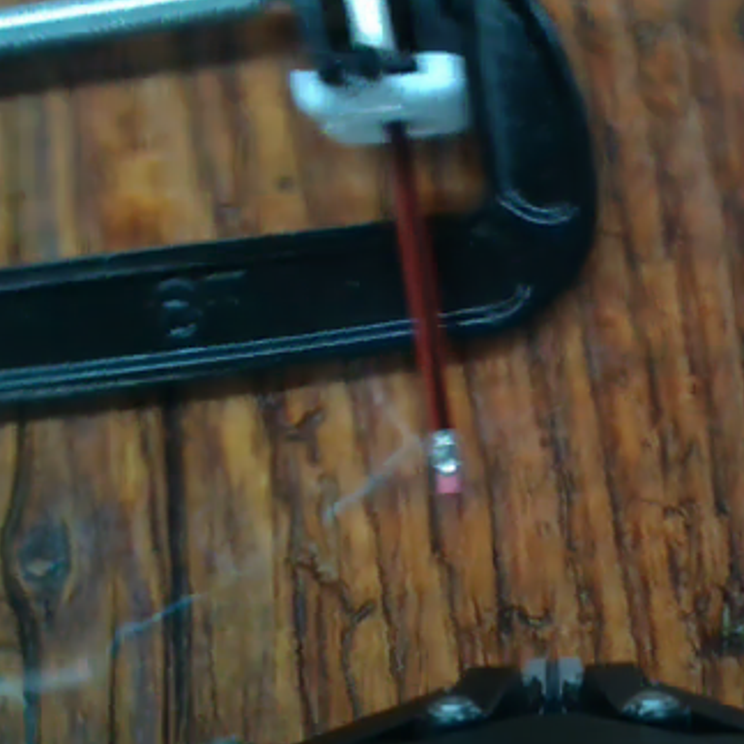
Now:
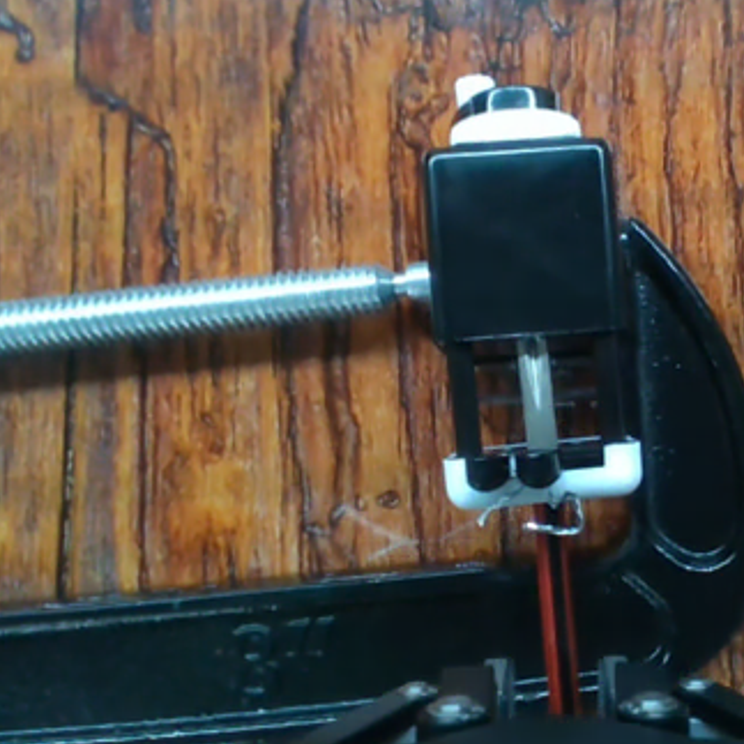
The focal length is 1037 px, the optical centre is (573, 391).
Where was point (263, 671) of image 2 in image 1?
[190, 318]
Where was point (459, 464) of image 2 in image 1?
[310, 74]
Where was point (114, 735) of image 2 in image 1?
[68, 374]
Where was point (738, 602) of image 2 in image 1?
[581, 254]
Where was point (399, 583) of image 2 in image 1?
[293, 237]
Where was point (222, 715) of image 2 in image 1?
[160, 354]
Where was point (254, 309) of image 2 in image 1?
[153, 13]
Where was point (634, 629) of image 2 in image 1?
[491, 274]
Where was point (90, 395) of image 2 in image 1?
[27, 104]
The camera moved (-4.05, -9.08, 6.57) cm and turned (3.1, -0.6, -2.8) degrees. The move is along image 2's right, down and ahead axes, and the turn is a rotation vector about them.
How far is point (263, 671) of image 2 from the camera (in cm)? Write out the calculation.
Same point in image 1: (190, 318)
Lens distortion: small
Without the rotation = (190, 318) rotated by (-3.1, 0.6, 2.8) degrees = (206, 356)
Parallax in y = 356 − 671 = -315 px
Pixels from centre = 356 − 391 = -35 px
Depth = (focal length × move down − pixels from centre × move ahead) ÷ parallax = (1037 × (-9.08) − (-35) × 6.57) ÷ (-315) = (-9415.96 − (-229.95)) ÷ (-315) = -9186.01 ÷ (-315) = 29.2 cm
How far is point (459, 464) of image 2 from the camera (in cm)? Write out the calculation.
Same point in image 1: (310, 74)
Lens distortion: small
Without the rotation = (310, 74) rotated by (-3.1, 0.6, 2.8) degrees = (340, 123)
Parallax in y = 123 − 464 = -341 px
Pixels from centre = 123 − 391 = -268 px
Depth = (focal length × move down − pixels from centre × move ahead) ÷ parallax = (1037 × (-9.08) − (-268) × 6.57) ÷ (-341) = (-9415.96 − (-1760.76)) ÷ (-341) = -7655.2 ÷ (-341) = 22.4 cm
